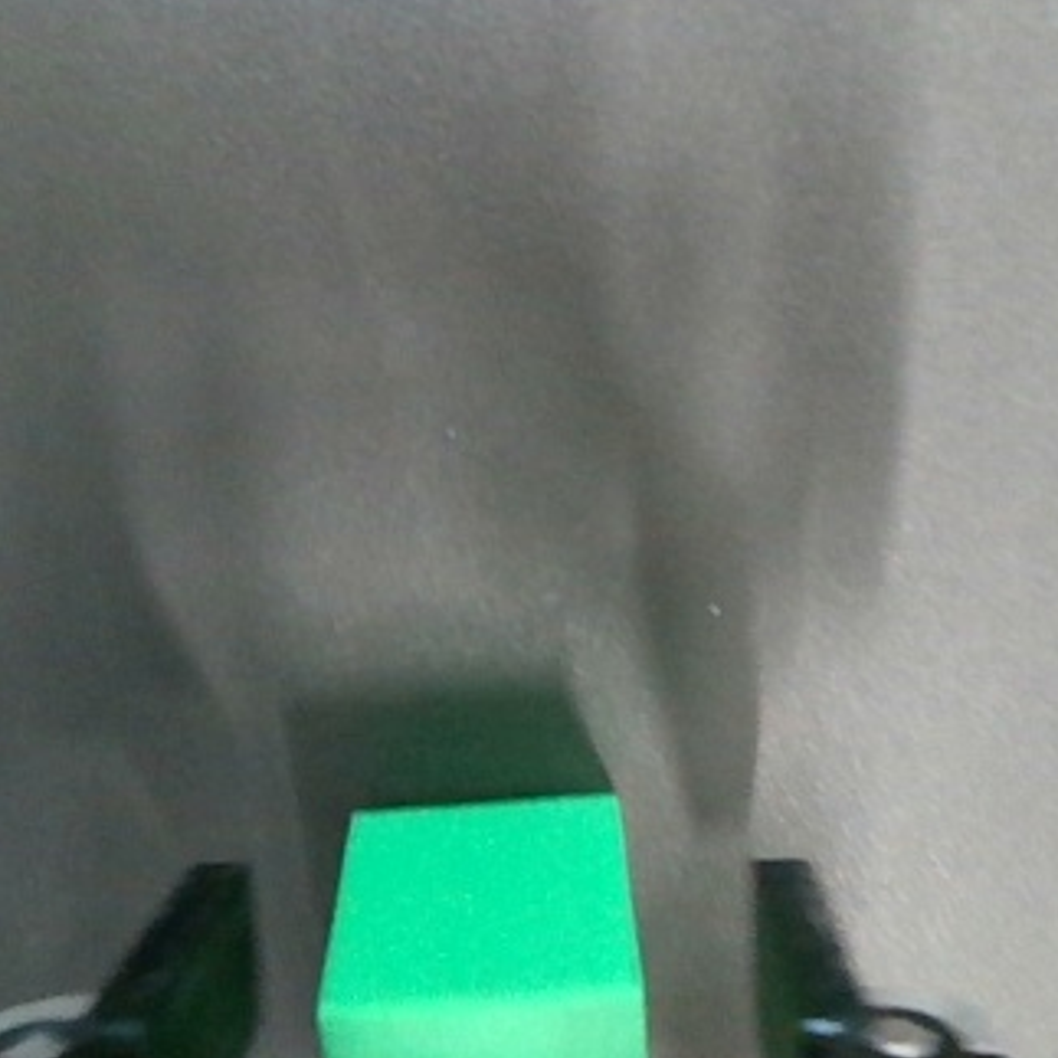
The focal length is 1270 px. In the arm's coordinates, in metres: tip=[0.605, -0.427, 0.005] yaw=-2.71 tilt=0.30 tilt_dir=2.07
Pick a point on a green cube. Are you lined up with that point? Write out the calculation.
Green cube: pixel (486, 1010)
Going straight down, the gripper lands at: (503, 975)
Offset right in the image ≈ 0.000 m
Offset up in the image ≈ 0.024 m (as if seen from straight overhead; perspective puts the point's pixel below the landing spot)
Image right, in the arm's axes = (cos(yaw), sin(yaw)) = (cos(-2.71), sin(-2.71)) = (-0.908, -0.418)
Image up, in the arm's axes = (-sin(yaw), cos(yaw)) = (0.418, -0.908)
Move = offset right * image right + offset up * image up = 0.000 * (-0.908, -0.418) + 0.024 * (0.418, -0.908) = (0.010, -0.022) m
Target = tip + move = (0.605, -0.427) + (0.010, -0.022) = (0.615, -0.449) m
Distance to move = sqrt(0.010^2 + (-0.022)^2) = 0.024 m
Lined up (within 0.02 m)? 0.024 >= 0.02, so no
